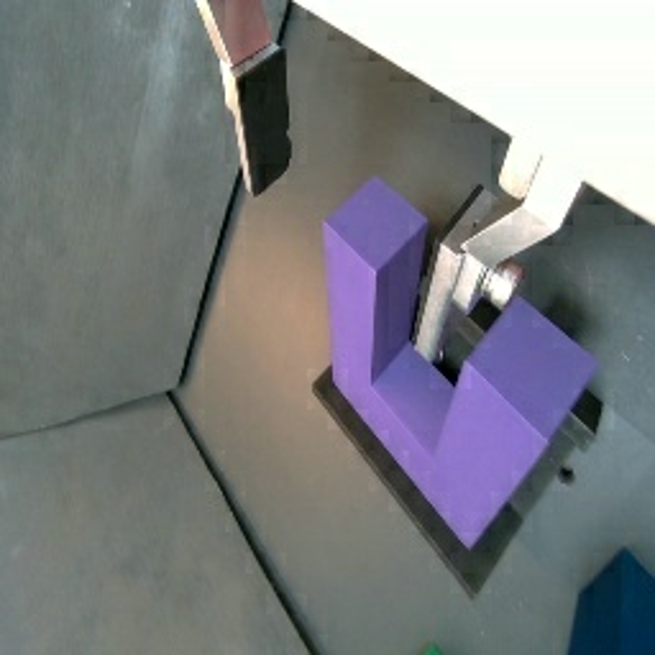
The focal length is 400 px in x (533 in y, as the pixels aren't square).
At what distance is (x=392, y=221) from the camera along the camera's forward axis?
160 mm

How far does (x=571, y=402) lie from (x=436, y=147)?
143 millimetres

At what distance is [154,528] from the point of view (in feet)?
1.15

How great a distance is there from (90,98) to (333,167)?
193 mm

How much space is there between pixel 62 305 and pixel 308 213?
24.1cm

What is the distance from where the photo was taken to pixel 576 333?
0.19 metres

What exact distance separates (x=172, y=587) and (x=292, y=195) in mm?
258

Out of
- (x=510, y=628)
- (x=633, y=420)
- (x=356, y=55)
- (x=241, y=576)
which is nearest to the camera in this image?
(x=633, y=420)

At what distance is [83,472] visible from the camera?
0.38 metres

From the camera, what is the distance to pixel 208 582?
0.33 meters

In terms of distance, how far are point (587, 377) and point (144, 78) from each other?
0.31m

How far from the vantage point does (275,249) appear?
1.013ft

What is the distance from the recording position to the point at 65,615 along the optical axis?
0.33 m

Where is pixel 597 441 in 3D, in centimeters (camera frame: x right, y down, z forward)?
(13.0, 4.0, 18.6)

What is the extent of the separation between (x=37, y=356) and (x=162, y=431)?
0.423ft

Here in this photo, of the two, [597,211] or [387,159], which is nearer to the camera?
[597,211]

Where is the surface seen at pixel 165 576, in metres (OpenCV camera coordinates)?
(-0.130, 0.157, 0.332)

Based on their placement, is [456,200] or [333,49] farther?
[333,49]

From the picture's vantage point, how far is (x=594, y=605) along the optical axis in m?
0.17

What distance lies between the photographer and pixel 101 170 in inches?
12.55

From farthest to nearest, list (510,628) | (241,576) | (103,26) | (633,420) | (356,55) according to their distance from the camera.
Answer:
(241,576), (103,26), (356,55), (510,628), (633,420)

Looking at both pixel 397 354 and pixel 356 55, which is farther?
pixel 356 55

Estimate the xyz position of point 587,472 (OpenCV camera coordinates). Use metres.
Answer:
(0.128, 0.052, 0.189)
